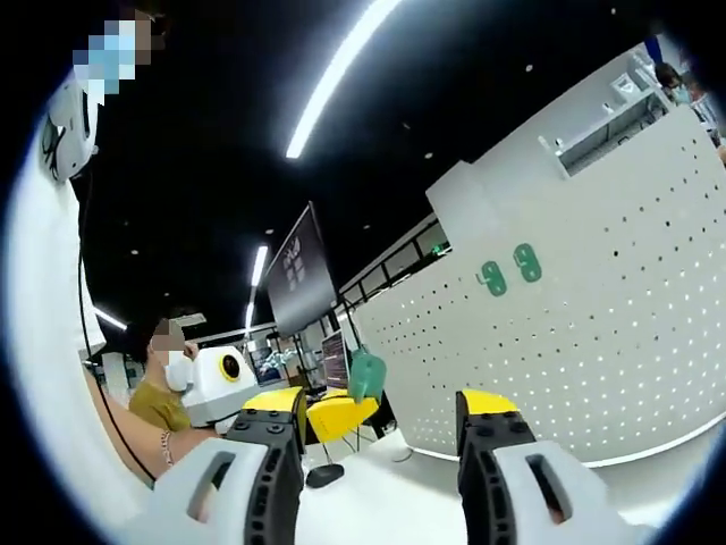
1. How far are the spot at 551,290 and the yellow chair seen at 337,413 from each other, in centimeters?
24.7 centimeters
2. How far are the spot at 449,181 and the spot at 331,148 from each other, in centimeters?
154.3 centimeters
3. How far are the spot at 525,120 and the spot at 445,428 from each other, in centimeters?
317.0 centimeters
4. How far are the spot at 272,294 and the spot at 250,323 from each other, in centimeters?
487.1 centimeters
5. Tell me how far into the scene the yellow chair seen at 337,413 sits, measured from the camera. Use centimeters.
14.3 centimeters
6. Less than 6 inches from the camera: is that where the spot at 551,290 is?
nope
